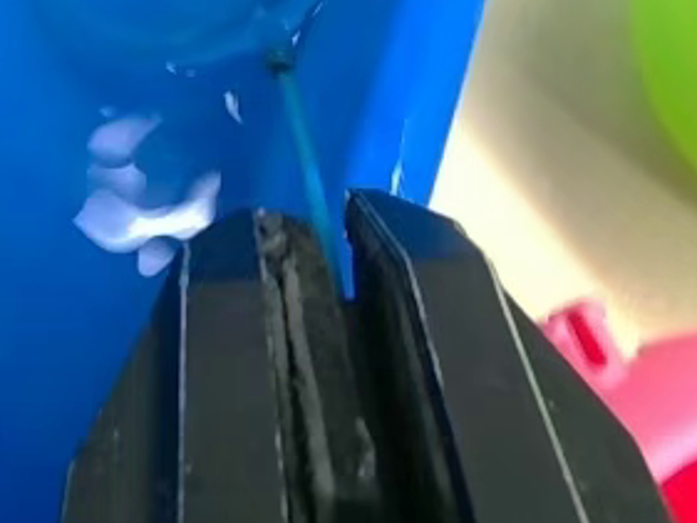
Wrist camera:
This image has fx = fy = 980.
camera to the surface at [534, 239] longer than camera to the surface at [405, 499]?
yes
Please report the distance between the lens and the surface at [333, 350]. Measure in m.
about 0.071 metres
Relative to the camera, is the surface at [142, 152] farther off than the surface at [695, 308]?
no
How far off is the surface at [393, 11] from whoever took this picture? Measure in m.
about 0.112 metres
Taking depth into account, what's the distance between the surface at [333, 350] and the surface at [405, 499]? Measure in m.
about 0.012 metres
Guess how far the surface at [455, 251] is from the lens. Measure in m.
about 0.076 metres
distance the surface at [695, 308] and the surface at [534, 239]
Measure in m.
about 0.035 metres
